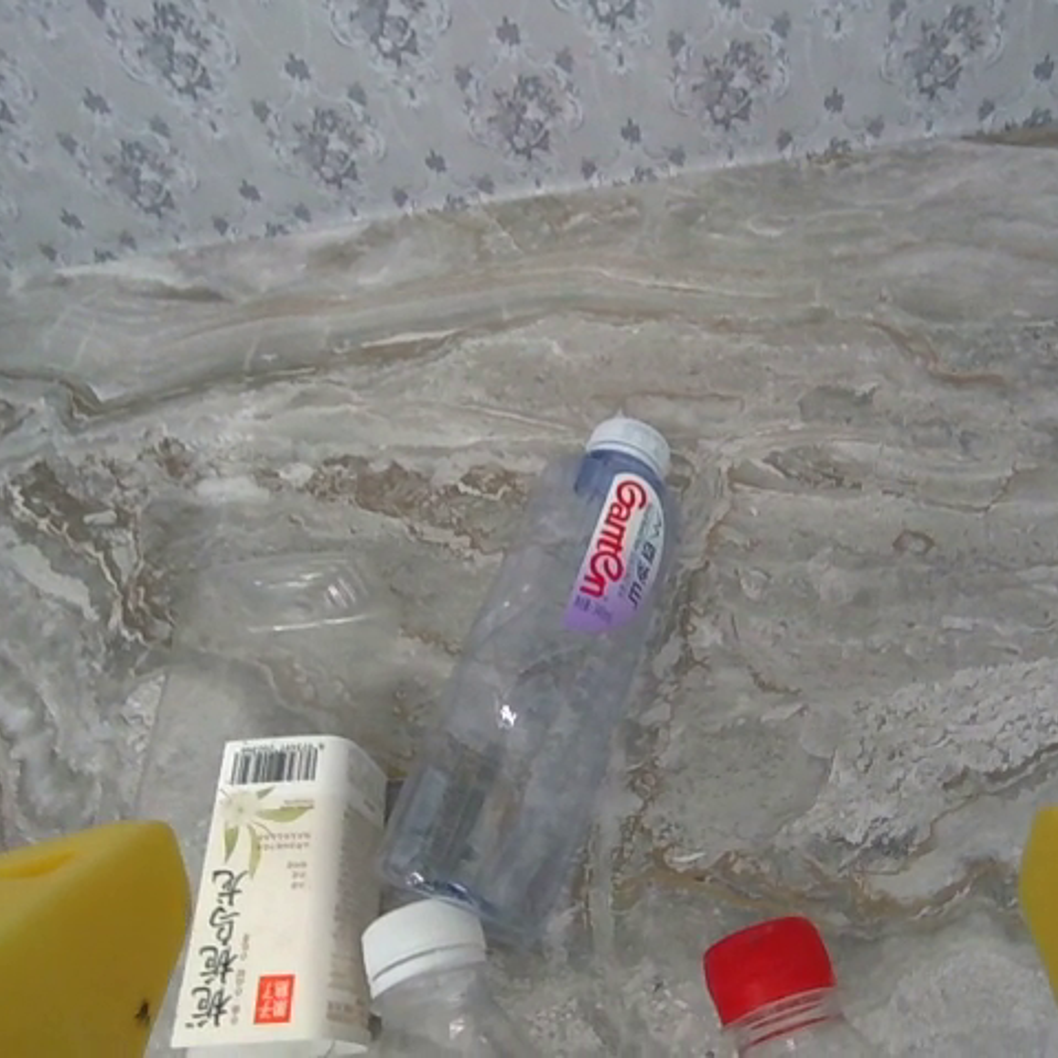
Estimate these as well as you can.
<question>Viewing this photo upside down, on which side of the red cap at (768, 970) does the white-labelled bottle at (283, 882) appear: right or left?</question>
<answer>right</answer>
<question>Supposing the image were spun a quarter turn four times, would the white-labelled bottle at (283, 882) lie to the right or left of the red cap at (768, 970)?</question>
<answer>left</answer>
